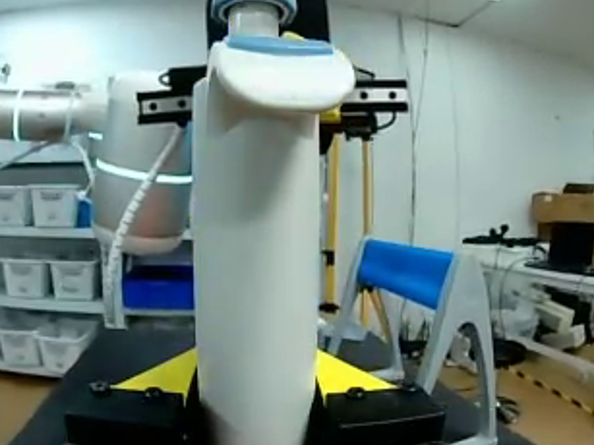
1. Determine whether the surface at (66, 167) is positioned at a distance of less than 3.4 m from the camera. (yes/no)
yes
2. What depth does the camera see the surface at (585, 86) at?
approximately 345.9 cm
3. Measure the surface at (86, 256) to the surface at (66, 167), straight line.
approximately 60.1 cm
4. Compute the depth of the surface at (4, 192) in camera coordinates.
approximately 187.8 cm
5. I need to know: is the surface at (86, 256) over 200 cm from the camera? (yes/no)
yes
